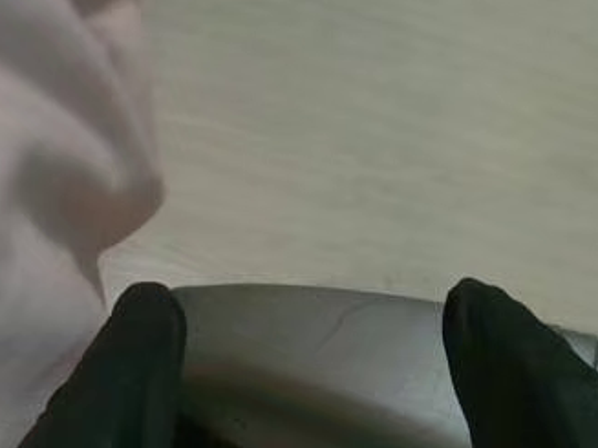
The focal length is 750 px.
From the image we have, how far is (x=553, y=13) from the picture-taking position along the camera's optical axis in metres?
0.932

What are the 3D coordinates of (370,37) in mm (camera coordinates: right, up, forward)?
(78, 208, 847)

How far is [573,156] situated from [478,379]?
31.16 inches

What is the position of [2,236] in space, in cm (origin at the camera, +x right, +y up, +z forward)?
(-4.3, -0.2, 10.4)

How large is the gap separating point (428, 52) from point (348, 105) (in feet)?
0.416

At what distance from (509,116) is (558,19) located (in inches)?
7.17

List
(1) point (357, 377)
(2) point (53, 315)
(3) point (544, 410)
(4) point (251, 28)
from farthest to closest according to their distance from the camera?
(4) point (251, 28)
(1) point (357, 377)
(2) point (53, 315)
(3) point (544, 410)

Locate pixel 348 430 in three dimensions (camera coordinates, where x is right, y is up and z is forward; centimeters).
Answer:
(1.7, -7.1, 25.7)

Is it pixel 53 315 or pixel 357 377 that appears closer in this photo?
pixel 53 315

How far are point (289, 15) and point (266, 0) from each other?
0.032 metres

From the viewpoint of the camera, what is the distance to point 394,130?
79.7 centimetres

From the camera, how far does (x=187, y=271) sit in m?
0.653

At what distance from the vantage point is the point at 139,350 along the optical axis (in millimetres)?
87

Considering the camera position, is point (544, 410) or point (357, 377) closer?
point (544, 410)

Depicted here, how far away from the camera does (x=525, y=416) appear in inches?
3.17

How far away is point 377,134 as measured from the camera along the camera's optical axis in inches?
31.19

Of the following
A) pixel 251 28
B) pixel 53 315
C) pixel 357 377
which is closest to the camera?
pixel 53 315

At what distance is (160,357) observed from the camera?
0.088 m

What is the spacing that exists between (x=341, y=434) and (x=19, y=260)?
176mm

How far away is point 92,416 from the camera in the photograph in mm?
73

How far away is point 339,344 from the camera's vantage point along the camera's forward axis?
0.267 metres

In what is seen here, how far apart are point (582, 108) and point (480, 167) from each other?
163mm

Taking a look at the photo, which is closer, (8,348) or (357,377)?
(8,348)
